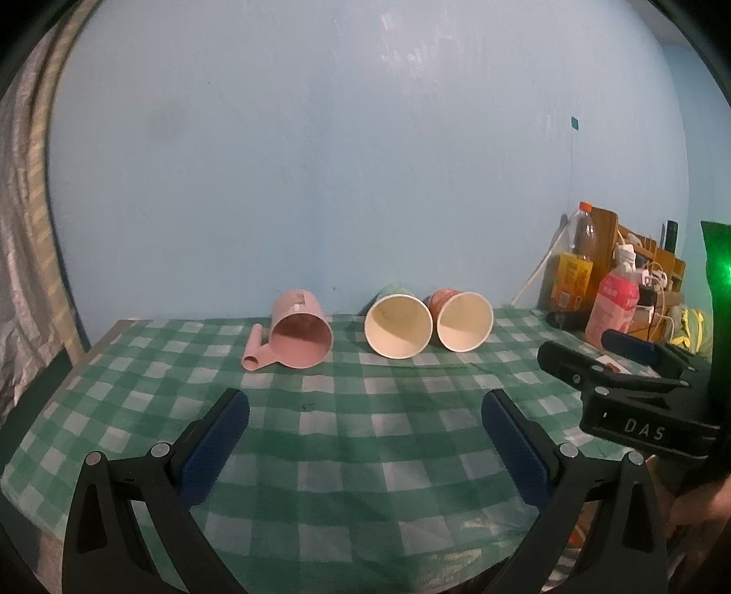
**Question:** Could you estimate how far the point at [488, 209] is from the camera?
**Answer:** Its depth is about 463 millimetres.

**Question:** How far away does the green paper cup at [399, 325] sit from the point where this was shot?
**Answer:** Its depth is about 393 millimetres.

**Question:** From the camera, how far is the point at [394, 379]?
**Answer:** Close to 326 millimetres.

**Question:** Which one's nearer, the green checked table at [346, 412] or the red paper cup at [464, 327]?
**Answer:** The green checked table is closest.

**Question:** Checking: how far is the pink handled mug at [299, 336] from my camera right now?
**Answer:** 390 millimetres or so.

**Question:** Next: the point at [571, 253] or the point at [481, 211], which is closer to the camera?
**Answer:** That would be the point at [481, 211].

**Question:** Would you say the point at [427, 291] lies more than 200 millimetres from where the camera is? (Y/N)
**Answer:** Y.

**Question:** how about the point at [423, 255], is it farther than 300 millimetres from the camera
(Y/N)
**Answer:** Y.

